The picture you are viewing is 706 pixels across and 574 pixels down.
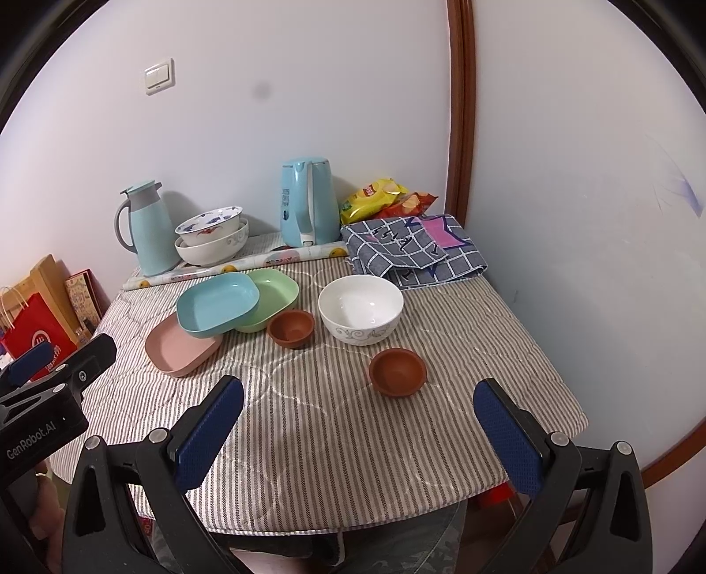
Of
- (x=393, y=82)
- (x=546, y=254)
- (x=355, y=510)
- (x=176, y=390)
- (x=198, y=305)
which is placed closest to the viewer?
(x=355, y=510)

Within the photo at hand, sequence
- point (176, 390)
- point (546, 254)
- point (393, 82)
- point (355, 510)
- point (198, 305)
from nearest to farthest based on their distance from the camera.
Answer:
point (355, 510)
point (176, 390)
point (198, 305)
point (546, 254)
point (393, 82)

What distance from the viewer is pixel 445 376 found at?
345mm

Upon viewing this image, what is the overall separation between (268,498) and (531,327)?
1.986 feet

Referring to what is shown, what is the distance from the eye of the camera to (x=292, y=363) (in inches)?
14.41

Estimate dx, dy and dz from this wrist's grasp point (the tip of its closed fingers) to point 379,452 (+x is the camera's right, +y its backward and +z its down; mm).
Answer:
(22, -140, 132)

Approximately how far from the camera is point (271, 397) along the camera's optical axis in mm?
322

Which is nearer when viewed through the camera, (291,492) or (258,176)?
(291,492)

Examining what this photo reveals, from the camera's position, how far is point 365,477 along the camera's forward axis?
0.25 meters

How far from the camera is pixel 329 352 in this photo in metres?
0.38

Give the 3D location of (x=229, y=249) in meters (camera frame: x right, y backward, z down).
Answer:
(-0.286, -0.548, -0.114)

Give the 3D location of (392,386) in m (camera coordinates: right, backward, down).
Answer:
(0.041, -0.323, 0.105)

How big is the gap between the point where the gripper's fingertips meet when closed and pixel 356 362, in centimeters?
24.6

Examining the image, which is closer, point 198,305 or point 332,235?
point 198,305

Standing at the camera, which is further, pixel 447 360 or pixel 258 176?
pixel 258 176

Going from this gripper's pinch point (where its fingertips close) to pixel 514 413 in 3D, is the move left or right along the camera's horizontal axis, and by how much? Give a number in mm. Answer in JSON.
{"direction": "right", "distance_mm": 53}

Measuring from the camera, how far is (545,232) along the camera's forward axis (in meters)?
0.45

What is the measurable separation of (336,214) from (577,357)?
1.994 ft

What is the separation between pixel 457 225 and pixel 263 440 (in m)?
0.56

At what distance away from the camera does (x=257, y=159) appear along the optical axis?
23.36 inches

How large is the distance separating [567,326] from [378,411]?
1.348ft

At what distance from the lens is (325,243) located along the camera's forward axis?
0.61 m

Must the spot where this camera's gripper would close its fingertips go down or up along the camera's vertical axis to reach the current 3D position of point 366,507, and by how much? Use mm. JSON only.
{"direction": "down", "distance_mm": 174}

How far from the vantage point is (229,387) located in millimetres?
94

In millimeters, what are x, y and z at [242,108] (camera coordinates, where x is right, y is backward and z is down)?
(-287, -504, -478)

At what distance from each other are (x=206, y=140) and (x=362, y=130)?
0.41 metres

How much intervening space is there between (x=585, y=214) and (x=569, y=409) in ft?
1.06
